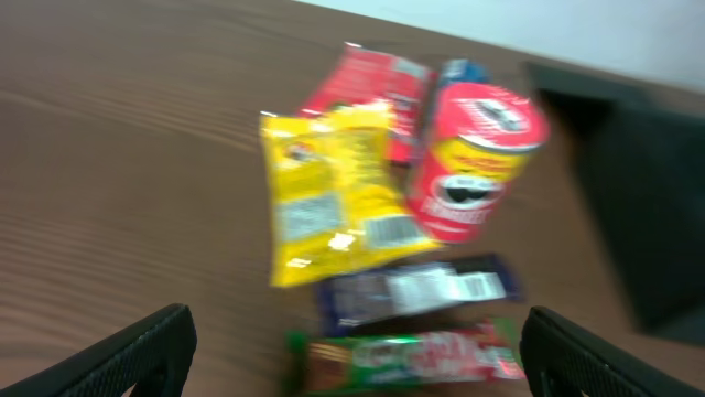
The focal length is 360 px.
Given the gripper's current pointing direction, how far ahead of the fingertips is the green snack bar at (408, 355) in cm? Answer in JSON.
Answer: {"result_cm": 7.1}
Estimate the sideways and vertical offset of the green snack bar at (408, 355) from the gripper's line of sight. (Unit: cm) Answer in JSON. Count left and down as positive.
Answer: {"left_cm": -3.0, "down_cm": 9.5}
